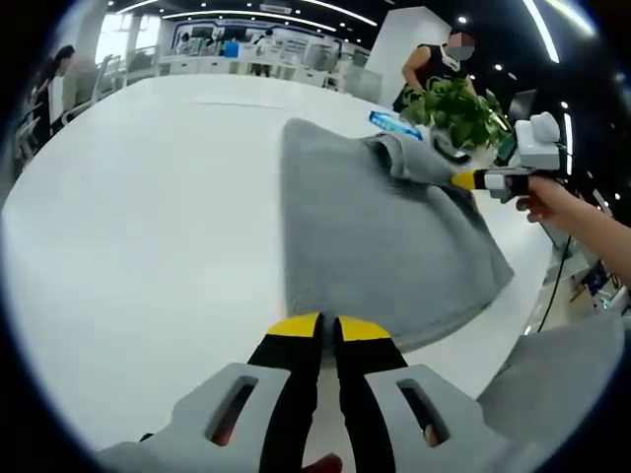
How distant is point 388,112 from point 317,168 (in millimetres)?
908

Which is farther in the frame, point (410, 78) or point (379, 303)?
point (410, 78)

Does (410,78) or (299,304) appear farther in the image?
(410,78)

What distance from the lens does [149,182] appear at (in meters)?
0.154

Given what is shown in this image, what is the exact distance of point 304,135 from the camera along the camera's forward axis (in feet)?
0.957

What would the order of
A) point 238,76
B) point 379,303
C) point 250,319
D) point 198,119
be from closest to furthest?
1. point 250,319
2. point 379,303
3. point 198,119
4. point 238,76

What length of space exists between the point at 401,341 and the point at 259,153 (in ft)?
0.834

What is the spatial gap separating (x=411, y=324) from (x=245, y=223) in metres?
0.153

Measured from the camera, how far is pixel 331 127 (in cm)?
41.3

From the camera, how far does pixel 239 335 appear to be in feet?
0.335

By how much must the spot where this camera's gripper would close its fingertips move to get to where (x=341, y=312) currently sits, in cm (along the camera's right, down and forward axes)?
(1.4, 0.3, 0.7)

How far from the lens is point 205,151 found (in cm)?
21.7

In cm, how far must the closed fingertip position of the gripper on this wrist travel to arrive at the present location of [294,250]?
5.1

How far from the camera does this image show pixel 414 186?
0.280 metres

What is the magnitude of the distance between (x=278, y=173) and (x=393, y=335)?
0.640 ft

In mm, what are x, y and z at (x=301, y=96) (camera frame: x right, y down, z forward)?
(-75, -448, 586)

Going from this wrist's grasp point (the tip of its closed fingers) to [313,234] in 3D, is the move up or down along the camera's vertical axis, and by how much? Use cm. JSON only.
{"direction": "up", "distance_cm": 4.8}

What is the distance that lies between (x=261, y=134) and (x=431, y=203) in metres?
0.270

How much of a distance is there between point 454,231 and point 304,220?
198 mm

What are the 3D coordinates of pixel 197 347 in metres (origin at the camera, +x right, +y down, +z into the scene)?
(-0.070, 0.065, 0.088)

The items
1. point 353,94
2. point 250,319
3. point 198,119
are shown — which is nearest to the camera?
point 250,319

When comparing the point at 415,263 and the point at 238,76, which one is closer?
the point at 415,263

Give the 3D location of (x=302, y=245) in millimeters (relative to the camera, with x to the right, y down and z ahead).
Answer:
(-17, 11, 159)

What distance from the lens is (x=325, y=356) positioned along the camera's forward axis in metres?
0.109

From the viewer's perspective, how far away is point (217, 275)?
123mm

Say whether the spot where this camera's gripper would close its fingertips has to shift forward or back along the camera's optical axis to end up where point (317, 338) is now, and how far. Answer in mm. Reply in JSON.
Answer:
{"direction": "back", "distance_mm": 36}

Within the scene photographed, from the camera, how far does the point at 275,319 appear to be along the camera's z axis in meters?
0.117
